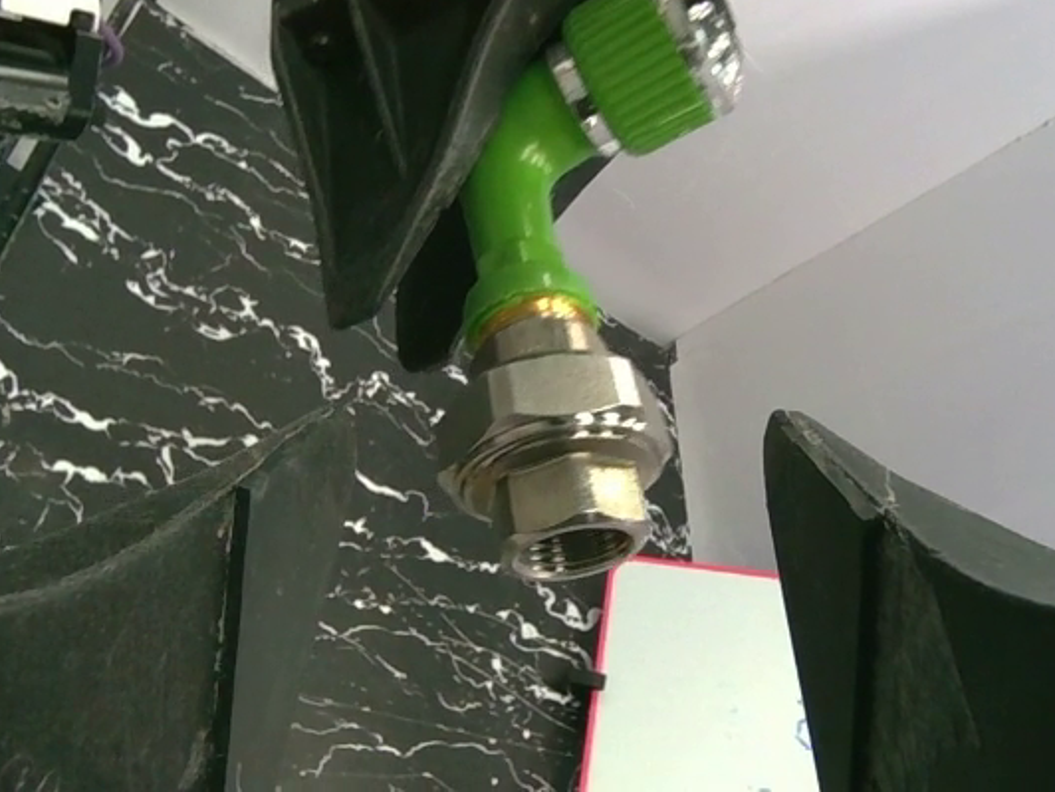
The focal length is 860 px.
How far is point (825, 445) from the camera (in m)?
0.119
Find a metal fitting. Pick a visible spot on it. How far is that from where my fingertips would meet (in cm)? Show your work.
Where the fingertips would meet: at (553, 426), depth ~ 14.9 cm
Metal fitting: at (552, 439), depth ~ 14.1 cm
Forward = object depth - fingertip depth = 14.1 - 14.9 = -0.8 cm
Right of the fingertips ~ 0.0 cm
Down from the fingertips ~ 0.1 cm
Straight-line distance = sqrt(forward**2 + right**2 + down**2) = sqrt((-0.8)**2 + 0.0**2 + 0.1**2) = 0.8 cm
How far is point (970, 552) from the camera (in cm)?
8.1
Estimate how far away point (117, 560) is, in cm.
8.0
